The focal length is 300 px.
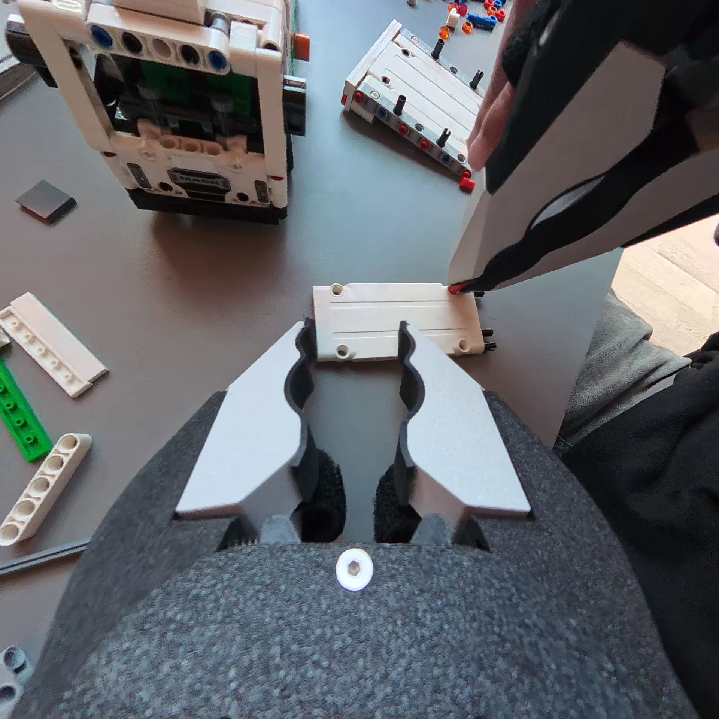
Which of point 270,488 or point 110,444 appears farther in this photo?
point 110,444

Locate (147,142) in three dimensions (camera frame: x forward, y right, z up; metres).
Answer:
(0.116, -0.081, 0.083)

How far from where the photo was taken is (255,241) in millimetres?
159

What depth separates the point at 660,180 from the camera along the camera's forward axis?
8.9 centimetres

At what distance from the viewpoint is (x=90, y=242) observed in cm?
14.3

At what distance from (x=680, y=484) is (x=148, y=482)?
331 mm

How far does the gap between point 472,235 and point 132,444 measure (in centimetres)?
16.2

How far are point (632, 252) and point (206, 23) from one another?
5.570 feet

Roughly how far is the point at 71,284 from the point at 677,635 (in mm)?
373

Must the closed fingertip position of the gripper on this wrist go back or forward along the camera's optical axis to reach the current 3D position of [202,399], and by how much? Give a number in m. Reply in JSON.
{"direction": "back", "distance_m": 0.018}

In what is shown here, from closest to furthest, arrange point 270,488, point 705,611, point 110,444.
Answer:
point 270,488 → point 110,444 → point 705,611

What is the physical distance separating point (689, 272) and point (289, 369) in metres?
1.910

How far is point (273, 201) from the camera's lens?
14.2cm

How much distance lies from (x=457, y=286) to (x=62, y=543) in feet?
0.656

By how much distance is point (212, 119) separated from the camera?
0.382ft

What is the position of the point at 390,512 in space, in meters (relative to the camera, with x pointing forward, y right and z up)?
(0.135, 0.014, -0.069)

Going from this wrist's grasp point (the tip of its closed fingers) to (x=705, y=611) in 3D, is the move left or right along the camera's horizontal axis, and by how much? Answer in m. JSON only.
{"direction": "right", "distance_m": 0.196}

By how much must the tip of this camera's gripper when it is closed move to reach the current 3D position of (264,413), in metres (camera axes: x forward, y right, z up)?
(-0.067, -0.027, -0.030)

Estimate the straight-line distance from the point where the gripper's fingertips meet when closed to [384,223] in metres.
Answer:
0.072

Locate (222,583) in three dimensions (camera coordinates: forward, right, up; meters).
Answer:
(0.048, -0.022, -0.036)

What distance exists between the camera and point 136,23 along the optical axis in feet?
0.291

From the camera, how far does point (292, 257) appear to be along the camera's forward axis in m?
0.161

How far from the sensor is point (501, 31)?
248 millimetres

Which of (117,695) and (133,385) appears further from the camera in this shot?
(133,385)

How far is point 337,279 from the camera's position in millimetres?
162

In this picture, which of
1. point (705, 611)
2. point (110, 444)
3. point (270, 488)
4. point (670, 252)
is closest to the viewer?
point (270, 488)

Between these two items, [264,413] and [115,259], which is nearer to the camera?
[264,413]
